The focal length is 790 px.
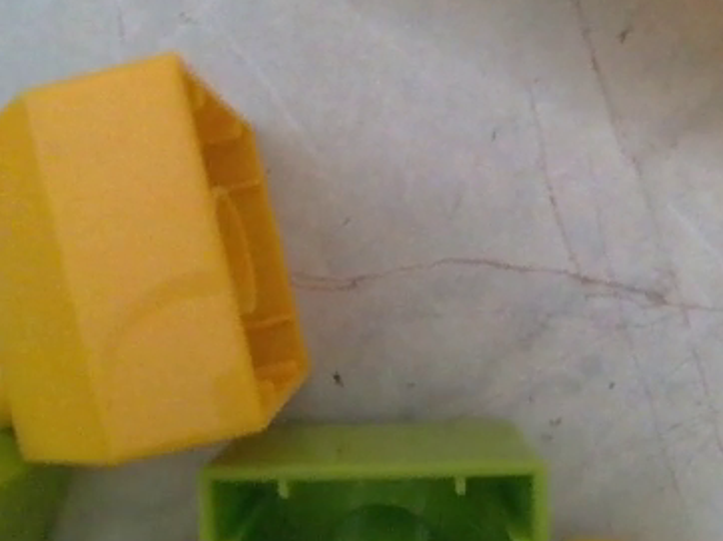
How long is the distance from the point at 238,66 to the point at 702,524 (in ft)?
0.255

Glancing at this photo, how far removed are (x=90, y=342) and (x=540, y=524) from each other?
0.043 meters

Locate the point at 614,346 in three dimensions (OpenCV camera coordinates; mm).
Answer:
(30, 9, 92)

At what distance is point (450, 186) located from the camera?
93mm

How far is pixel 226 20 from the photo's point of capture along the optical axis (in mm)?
94

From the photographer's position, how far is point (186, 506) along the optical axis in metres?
0.095

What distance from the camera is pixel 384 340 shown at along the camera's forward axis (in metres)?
0.093

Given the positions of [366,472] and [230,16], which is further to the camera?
[230,16]

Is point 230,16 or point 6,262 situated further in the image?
point 230,16

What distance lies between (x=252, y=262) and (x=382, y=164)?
0.81 inches

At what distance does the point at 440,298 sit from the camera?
93mm

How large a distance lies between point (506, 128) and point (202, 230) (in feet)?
0.144

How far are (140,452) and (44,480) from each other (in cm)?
3.1

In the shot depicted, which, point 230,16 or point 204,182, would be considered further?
point 230,16

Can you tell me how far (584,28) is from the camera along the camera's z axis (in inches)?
3.62

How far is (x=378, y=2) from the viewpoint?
93 mm

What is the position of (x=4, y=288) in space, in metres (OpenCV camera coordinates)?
(-0.032, 0.002, 0.072)

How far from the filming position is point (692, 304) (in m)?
0.091

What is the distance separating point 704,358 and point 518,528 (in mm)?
34

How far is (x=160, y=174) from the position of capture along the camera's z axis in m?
0.063

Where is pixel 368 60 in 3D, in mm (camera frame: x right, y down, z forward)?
(1, -25, 93)
